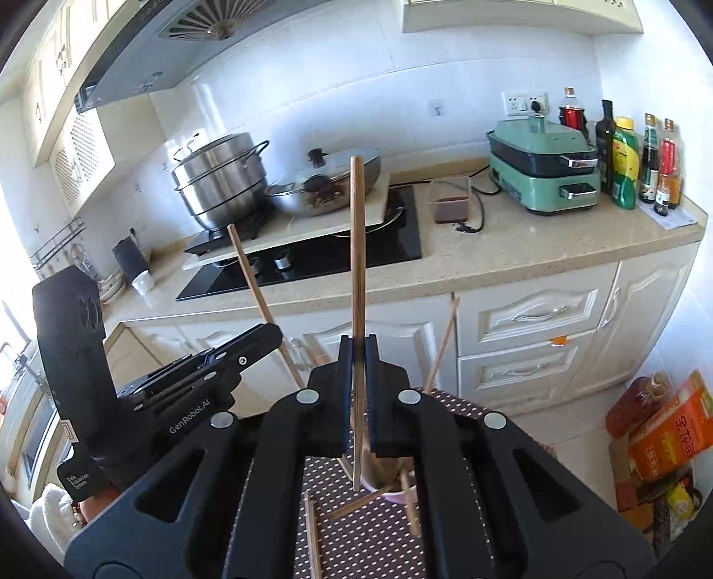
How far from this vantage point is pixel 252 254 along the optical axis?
703 mm

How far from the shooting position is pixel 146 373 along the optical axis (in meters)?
0.909

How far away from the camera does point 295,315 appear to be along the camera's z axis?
1.962 feet

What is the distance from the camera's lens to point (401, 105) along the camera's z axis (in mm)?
758

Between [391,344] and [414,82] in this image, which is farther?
[414,82]

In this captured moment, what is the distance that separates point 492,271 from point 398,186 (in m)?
0.556

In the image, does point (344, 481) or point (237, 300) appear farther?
point (237, 300)

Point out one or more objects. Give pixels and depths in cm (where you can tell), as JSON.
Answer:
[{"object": "cup", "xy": [397, 493], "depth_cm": 21.8}, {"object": "dotted table", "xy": [379, 539]}]

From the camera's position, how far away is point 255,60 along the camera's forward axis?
68.1 centimetres

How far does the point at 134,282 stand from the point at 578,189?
1.539m

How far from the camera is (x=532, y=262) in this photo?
0.428 metres

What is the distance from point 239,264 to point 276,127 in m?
0.527

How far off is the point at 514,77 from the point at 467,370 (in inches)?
37.55

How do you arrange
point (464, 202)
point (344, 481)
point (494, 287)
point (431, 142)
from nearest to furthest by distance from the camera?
point (344, 481) < point (494, 287) < point (464, 202) < point (431, 142)

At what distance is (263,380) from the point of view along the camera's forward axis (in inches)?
34.15

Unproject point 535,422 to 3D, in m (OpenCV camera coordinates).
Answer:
(0.693, 0.529, 0.815)

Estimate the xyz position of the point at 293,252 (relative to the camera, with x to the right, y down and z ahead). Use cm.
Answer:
(-16.9, -10.0, 72.6)

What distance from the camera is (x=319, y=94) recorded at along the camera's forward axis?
2.509 ft
